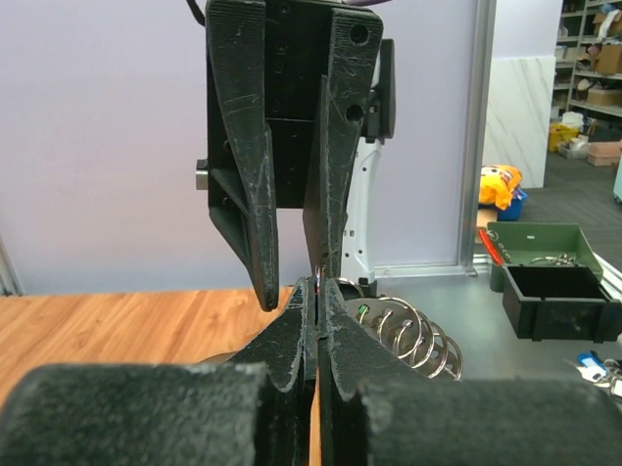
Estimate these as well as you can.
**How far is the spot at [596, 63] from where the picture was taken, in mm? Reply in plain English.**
The spot at [596, 63] is at a depth of 4827 mm.

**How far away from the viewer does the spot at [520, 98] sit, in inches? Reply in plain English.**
Measured from the camera, the spot at [520, 98] is 143.4 in away.

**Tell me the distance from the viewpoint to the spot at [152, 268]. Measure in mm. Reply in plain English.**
The camera sees the spot at [152, 268] at a depth of 946 mm.

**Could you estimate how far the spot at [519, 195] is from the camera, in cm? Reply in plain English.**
The spot at [519, 195] sits 325.3 cm from the camera.

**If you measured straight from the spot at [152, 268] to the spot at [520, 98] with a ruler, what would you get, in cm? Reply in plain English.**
Measured in 3D, the distance from the spot at [152, 268] to the spot at [520, 98] is 368.8 cm.

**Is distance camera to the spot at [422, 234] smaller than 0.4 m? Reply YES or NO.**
NO

